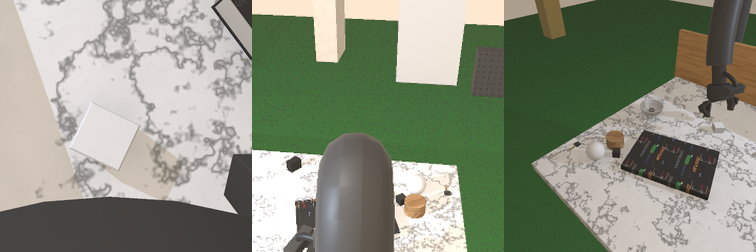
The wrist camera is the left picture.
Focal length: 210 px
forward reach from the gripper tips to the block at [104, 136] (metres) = 0.04
